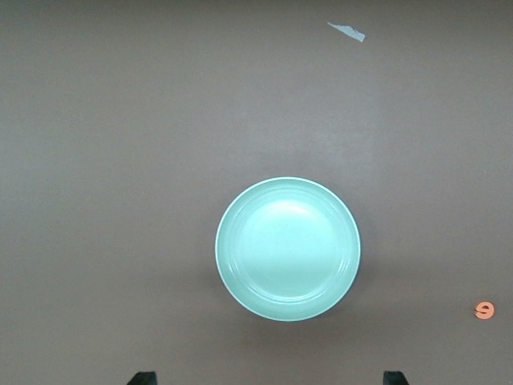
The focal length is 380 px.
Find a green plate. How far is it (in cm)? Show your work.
Position in the image: (287, 236)
Opposite edges: (216, 249), (359, 249)
Size in pixels = 359 - 216 = 143 px
Actual size ≈ 19.5 cm
Distance from the camera = focal length × actual size / size in pixels = 380 × 19.5 / 143 = 51.8 cm
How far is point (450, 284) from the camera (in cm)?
54.1
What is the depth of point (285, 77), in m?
0.517
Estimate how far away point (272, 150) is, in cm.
52.8
